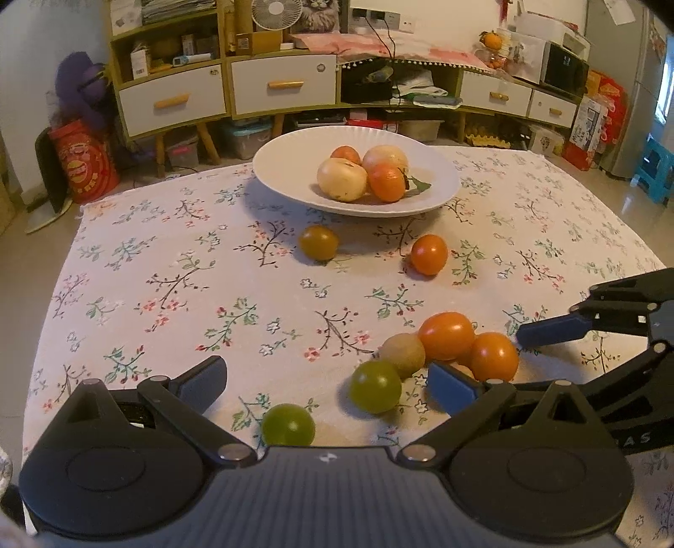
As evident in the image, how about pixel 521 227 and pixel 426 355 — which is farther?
pixel 521 227

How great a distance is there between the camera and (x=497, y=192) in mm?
345

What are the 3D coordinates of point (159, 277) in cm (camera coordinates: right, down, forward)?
(-13.9, -1.0, 23.5)

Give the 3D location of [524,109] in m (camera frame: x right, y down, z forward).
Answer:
(0.981, -0.892, 1.141)

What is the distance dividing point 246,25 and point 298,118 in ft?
1.40

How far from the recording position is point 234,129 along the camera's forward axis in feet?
3.29

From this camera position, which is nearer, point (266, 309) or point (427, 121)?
point (266, 309)

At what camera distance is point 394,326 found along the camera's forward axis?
0.21 meters

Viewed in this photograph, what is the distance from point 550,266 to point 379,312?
0.19 metres

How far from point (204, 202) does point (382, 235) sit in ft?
0.62

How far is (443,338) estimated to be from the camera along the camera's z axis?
0.591ft

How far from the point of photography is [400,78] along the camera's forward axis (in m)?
1.01

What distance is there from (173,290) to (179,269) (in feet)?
0.08

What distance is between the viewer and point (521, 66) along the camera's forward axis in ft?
3.48

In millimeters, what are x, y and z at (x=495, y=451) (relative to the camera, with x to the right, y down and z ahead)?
(36, 34, 53)

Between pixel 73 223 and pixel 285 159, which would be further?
pixel 73 223

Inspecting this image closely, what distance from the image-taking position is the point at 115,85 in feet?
2.27

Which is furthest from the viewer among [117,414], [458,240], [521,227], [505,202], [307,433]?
[505,202]

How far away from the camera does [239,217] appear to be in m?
0.29

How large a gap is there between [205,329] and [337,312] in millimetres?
93

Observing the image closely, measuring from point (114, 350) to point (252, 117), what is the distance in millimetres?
1024

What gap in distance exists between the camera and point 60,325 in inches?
7.63

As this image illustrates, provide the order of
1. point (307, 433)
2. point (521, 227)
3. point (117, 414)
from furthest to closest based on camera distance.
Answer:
point (521, 227) > point (307, 433) > point (117, 414)
